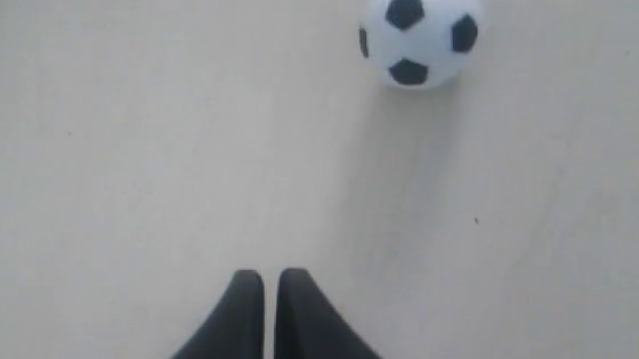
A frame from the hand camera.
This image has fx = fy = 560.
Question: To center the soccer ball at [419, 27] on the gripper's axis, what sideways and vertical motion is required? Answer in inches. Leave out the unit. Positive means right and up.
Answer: [1, 2]

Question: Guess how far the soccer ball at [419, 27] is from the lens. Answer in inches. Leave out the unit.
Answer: 6

